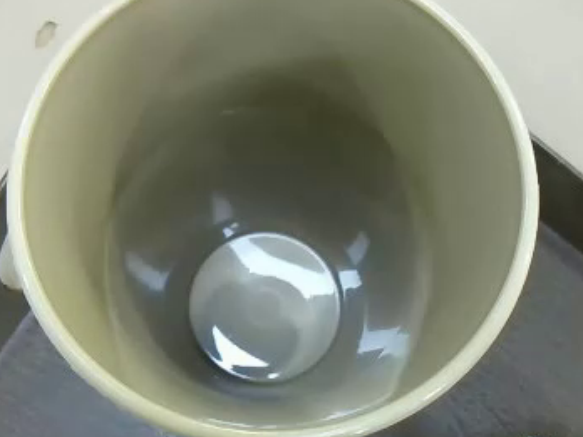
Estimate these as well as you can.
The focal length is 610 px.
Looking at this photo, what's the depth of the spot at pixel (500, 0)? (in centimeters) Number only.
28.2

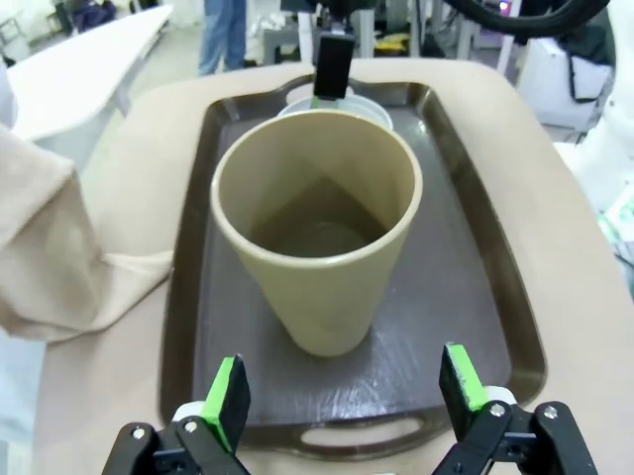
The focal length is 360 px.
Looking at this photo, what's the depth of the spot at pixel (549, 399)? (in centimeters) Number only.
23.6

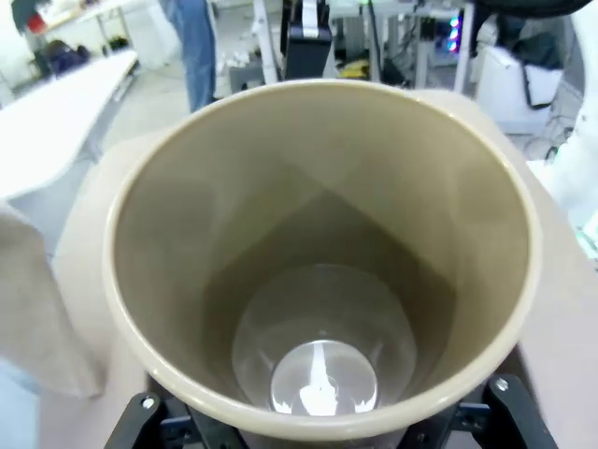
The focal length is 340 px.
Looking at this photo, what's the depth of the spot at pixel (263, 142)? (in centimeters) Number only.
13.2

